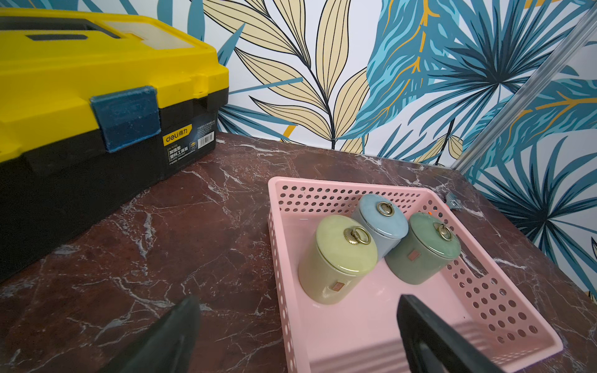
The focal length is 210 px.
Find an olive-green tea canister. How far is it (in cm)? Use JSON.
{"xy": [339, 259], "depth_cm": 23.4}
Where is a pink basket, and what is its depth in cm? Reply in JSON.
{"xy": [343, 337], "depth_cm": 26.3}
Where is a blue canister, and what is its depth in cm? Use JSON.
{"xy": [380, 216], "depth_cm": 30.0}
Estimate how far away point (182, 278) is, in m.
0.258
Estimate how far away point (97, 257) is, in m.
0.247
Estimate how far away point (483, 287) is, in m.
0.325
